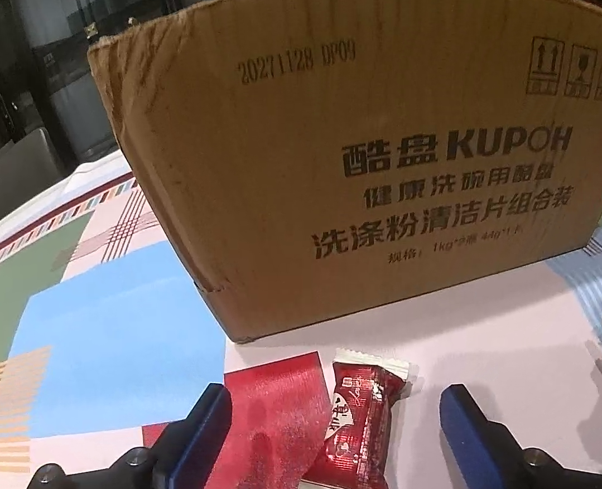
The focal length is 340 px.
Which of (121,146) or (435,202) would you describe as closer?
(121,146)

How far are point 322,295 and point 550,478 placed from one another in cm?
11.8

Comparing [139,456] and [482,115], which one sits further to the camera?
[482,115]

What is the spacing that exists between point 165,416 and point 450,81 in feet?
0.605

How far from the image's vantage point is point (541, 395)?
11.3cm

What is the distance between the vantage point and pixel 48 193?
499 millimetres

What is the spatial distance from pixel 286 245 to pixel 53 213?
0.455 m

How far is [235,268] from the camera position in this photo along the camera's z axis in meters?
0.133

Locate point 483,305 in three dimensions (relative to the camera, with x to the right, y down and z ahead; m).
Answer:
(0.093, 0.029, 0.155)

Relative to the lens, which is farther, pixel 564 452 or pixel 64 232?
pixel 64 232

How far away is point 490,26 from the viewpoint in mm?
80

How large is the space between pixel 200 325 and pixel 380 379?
0.108 meters

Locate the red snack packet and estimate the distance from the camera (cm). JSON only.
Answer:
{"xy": [359, 436], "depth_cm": 10.7}

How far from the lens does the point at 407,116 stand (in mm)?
101

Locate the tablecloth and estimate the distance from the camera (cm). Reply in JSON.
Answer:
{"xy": [116, 321], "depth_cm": 20.3}

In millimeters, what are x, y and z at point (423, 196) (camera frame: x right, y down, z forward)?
(46, -19, 124)

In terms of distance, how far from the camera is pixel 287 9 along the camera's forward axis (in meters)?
0.075

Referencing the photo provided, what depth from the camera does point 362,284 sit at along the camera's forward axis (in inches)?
6.04

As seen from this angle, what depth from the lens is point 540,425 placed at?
4.06 inches
